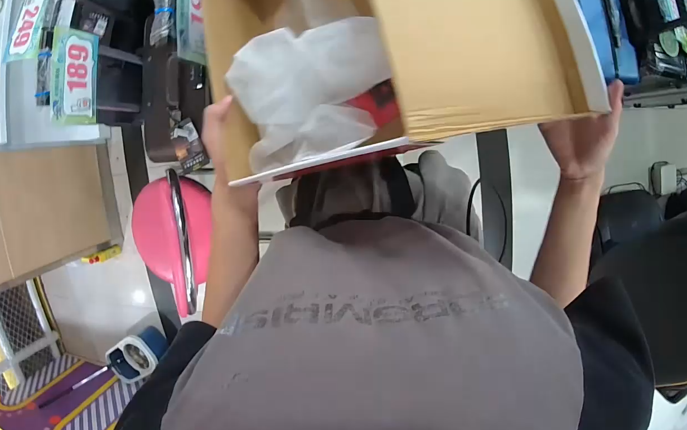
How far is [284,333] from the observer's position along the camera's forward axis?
0.240 meters

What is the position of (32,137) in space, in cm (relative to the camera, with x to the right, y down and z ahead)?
(-153.7, -35.7, 115.1)

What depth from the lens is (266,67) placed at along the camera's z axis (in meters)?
0.336

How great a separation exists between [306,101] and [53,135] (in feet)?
5.458

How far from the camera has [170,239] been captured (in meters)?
0.766

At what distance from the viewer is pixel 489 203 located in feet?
5.109

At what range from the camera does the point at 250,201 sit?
1.331 ft

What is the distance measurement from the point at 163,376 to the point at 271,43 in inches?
13.14

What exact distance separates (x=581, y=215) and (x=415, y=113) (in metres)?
0.272

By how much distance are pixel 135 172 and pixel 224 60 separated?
1.754m

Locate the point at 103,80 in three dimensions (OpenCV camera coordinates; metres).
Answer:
(-0.657, -0.366, 0.726)

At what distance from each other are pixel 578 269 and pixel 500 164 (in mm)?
1239

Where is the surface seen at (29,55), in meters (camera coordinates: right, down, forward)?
(-0.697, -0.348, 0.460)

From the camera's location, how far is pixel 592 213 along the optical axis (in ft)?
1.139

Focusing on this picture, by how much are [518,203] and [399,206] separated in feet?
4.345

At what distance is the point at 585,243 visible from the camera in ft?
1.173

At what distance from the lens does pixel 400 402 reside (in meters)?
0.175

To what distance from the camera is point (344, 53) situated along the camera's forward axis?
316mm
